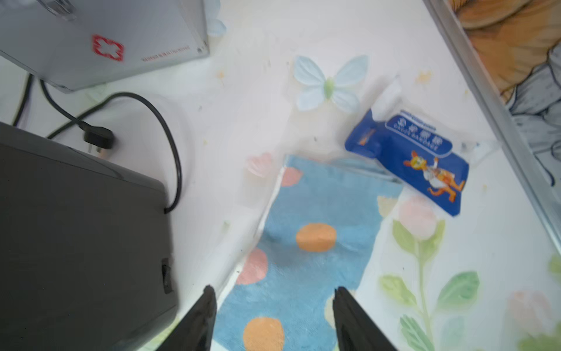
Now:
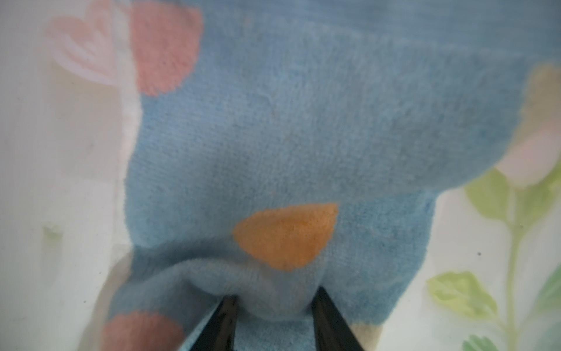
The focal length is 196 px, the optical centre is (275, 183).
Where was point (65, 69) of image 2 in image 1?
[248, 170]
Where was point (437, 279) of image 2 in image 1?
[383, 277]
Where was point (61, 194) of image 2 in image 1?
[234, 210]
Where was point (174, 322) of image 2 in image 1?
[267, 267]
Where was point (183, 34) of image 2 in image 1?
[291, 168]
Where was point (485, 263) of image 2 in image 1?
[406, 274]
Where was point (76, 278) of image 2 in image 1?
[229, 245]
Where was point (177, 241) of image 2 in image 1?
[274, 234]
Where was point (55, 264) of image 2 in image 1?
[223, 237]
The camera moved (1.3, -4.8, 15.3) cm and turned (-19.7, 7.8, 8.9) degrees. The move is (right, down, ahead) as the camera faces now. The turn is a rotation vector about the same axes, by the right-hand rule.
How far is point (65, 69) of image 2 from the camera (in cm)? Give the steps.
Match in image 1: (248, 170)
Lens distortion: small, but non-square pixels can throw off triangulation
Depth by eye ≈ 8.7 cm
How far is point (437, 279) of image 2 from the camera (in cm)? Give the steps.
Match in image 1: (383, 277)
Lens distortion: small, but non-square pixels can throw off triangulation
Depth by eye ≈ 10.3 cm
